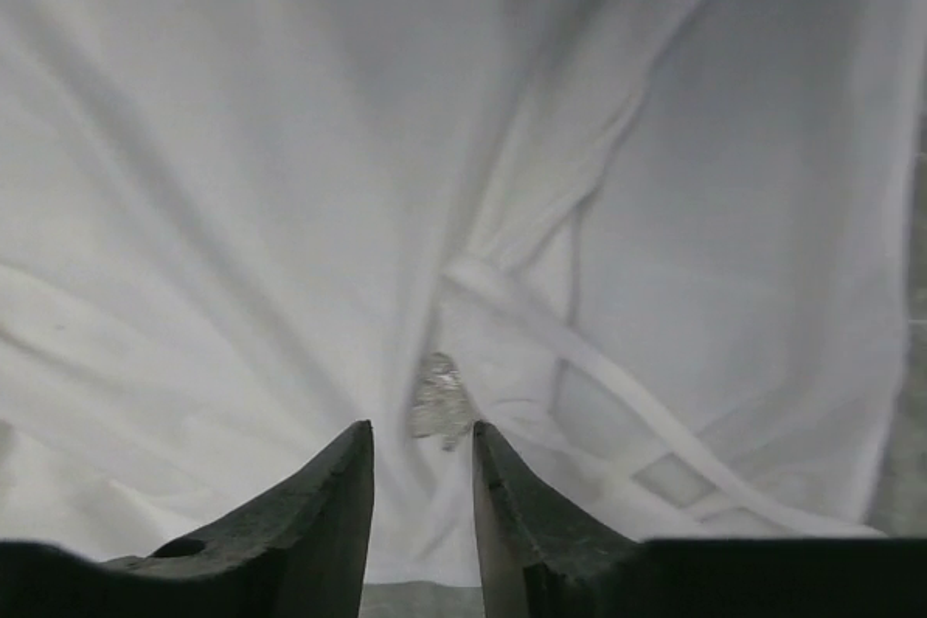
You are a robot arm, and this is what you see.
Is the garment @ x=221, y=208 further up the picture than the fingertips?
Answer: Yes
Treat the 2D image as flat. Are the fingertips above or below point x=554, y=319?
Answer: Below
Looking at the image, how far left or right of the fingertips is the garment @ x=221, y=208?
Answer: 2.7 inches to the left
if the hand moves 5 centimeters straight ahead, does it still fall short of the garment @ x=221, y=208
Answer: Yes
